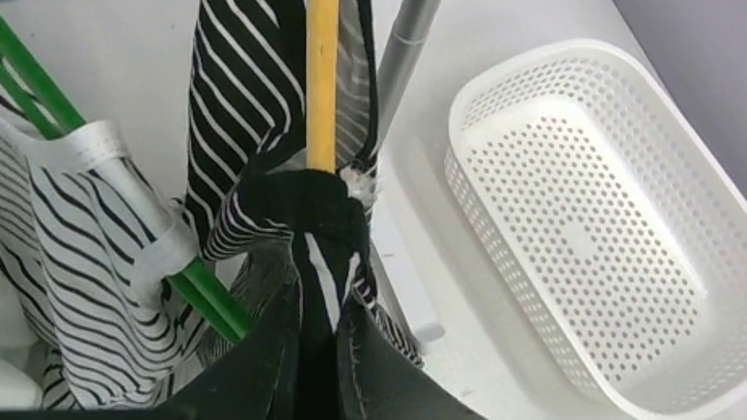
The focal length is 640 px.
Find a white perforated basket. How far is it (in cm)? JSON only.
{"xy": [660, 295], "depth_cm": 64.5}
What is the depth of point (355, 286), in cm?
13.1
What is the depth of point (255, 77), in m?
0.166
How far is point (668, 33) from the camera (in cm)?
77.4
